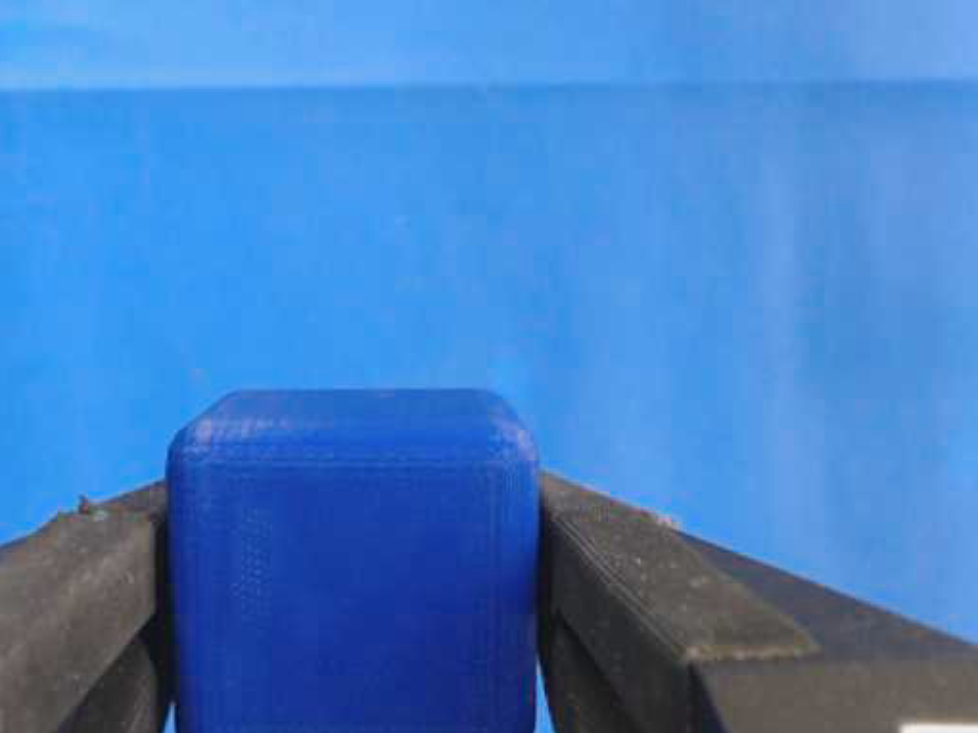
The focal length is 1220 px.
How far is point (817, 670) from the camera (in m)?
0.091
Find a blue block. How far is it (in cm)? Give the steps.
Location: (353, 576)
Edge pixels: (171, 577), (535, 577)
Apparent span = 535 - 171 = 364 px
Actual span ~ 4.1 cm
Distance from the camera = focal length * actual span / apparent span = 1220 * 4.1 / 364 = 13.7 cm
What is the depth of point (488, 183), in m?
0.362
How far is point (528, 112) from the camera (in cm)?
36.0
